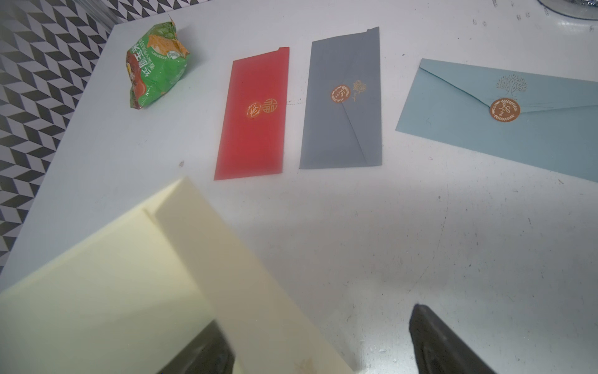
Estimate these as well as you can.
depth from camera for the table near (x=356, y=242)
Use centimetres. Round it. Answer: About 24 cm.
Let me know how far beyond the spot at (x=431, y=295) the spot at (x=115, y=64) sits along the viewing direction. Use centimetres. Round it. Answer: About 29 cm.
Which of the two, the spot at (x=208, y=11) or the spot at (x=375, y=116), is further from the camera? Answer: The spot at (x=208, y=11).
How far from the camera would you say the spot at (x=486, y=205) is in centimetres? Round it. Answer: About 22 cm.
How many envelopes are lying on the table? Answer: There are three envelopes on the table.
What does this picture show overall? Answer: A white table holds red, grey and pale blue envelopes and a green snack bag, with a blurry cream-coloured object close to the camera at the lower left.
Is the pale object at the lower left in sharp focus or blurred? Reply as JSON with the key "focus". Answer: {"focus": "blurred"}
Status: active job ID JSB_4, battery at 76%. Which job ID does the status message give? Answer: Job ID JSB_4
